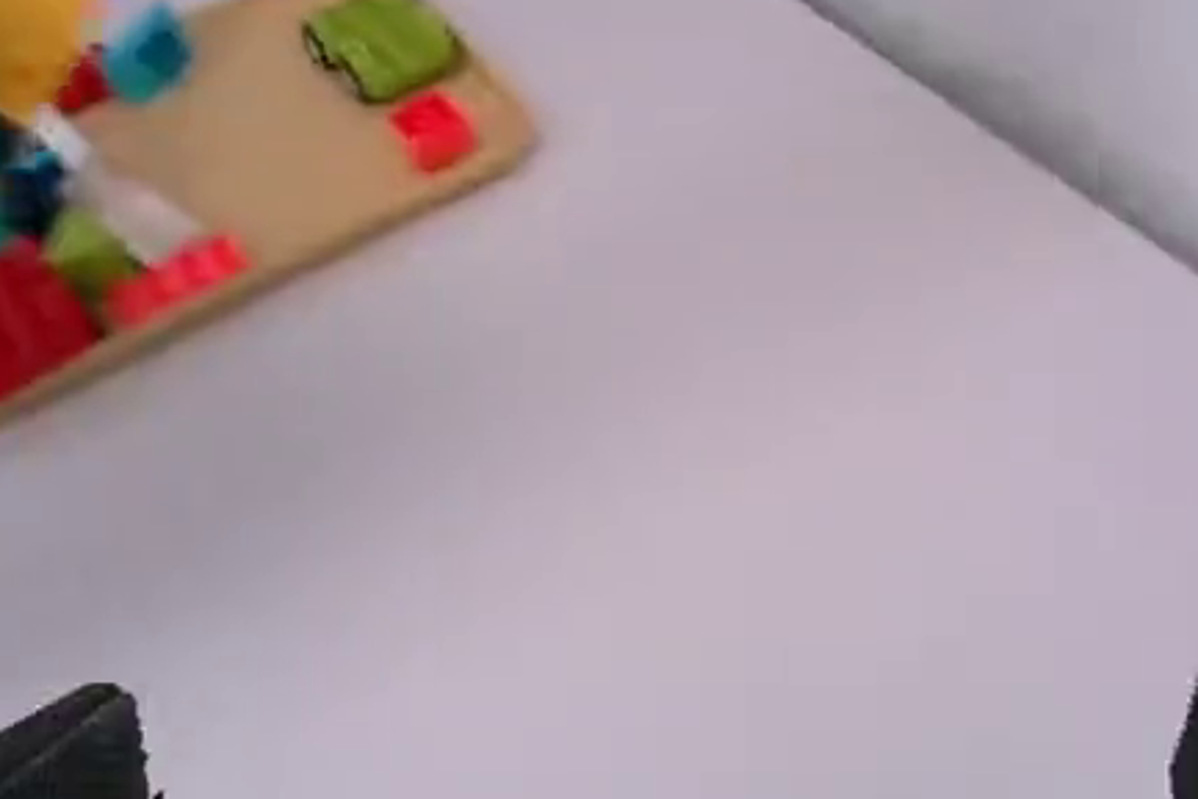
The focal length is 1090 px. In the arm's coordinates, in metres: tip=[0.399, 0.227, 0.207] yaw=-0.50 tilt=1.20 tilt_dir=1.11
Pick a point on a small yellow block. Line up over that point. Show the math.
Small yellow block: at (6, 4)
Going straight down, the gripper lands: below the picture
Error right in the picture ≈ -0.157 m
Error up in the picture ≈ 0.191 m
Picture right, in the arm's axes = (cos(yaw), sin(yaw)) = (cos(-0.50), sin(-0.50)) = (0.878, -0.479)
Picture up, in the arm's axes = (-sin(yaw), cos(yaw)) = (0.479, 0.878)
Move = error right · picture right + error up · picture up = -0.157 · (0.878, -0.479) + 0.191 · (0.479, 0.878) = (-0.046, 0.243) m
Target = tip + move = (0.399, 0.227) + (-0.046, 0.243) = (0.353, 0.470) m
Distance to move = √((-0.046)² + 0.243²) = 0.247 m
Lined up already (within 0.02 m)? 0.247 ≥ 0.02, so no
